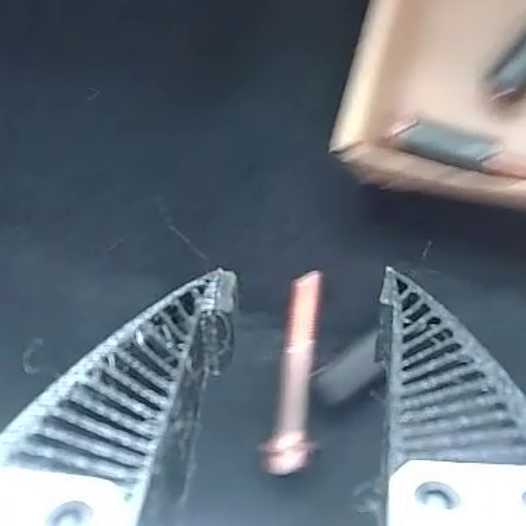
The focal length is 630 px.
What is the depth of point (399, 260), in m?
0.255
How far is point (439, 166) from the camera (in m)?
0.243
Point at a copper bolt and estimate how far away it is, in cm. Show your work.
Location: (288, 449)
Edges: (286, 473), (297, 279)
Size in pixels = √((297 - 286)² + (473 - 279)²) = 194 px
True size ≈ 7.6 cm
Depth = focal length × true size / size in pixels = 630 × 7.6 / 194 = 24.7 cm
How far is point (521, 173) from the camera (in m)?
0.234
